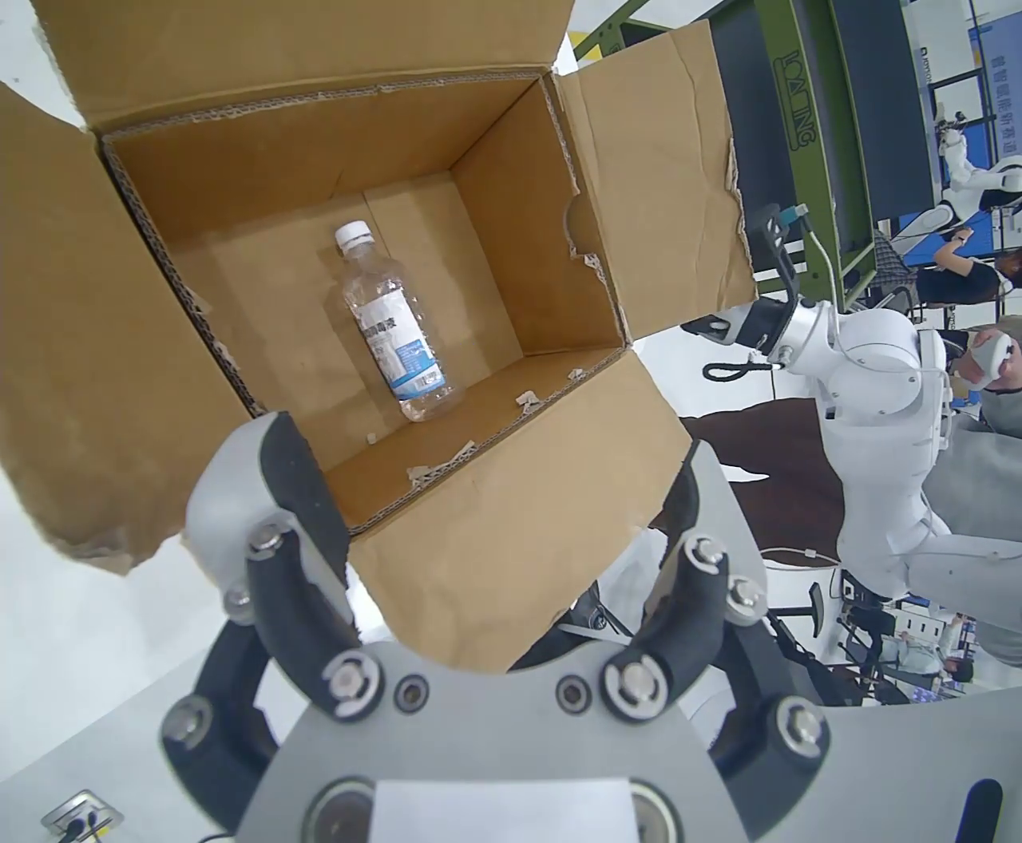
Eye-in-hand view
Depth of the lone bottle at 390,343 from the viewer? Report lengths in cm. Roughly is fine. 34
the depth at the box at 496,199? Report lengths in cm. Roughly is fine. 38
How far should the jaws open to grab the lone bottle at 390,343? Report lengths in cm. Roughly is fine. 6
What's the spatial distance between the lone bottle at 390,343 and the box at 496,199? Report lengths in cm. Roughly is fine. 19
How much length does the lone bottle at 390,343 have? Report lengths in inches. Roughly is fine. 7
